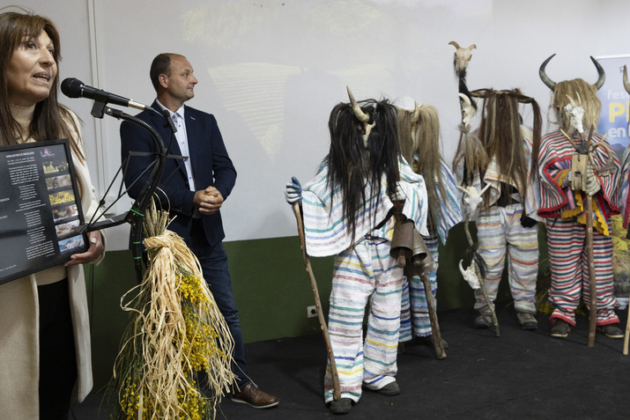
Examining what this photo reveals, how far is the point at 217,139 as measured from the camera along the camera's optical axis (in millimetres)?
3333

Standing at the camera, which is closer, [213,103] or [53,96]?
[53,96]

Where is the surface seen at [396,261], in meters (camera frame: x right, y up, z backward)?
(0.40, -0.26, -3.21)

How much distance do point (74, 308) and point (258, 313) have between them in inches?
107

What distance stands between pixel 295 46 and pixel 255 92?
0.44 metres

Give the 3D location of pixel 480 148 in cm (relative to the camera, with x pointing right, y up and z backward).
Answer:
(108, 40, -418)

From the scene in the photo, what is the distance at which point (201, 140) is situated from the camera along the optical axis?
10.6ft

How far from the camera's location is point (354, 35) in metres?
4.61

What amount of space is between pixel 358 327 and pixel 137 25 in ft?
7.33

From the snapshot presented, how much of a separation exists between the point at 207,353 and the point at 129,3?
2935 mm

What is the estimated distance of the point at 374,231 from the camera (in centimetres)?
319

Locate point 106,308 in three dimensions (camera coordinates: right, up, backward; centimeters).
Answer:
(-120, -57, -392)

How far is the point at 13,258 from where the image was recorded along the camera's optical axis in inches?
59.9

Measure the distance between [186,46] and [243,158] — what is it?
0.78m

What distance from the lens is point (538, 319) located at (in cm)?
463

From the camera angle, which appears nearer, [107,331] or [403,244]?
[403,244]

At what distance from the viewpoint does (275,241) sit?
14.4ft

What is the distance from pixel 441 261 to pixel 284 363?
1.74 metres

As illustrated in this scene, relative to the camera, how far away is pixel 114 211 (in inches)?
148

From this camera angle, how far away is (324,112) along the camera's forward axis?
4526 mm

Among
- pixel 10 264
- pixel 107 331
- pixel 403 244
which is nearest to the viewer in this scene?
pixel 10 264

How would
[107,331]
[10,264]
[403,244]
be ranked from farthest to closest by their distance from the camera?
[107,331]
[403,244]
[10,264]
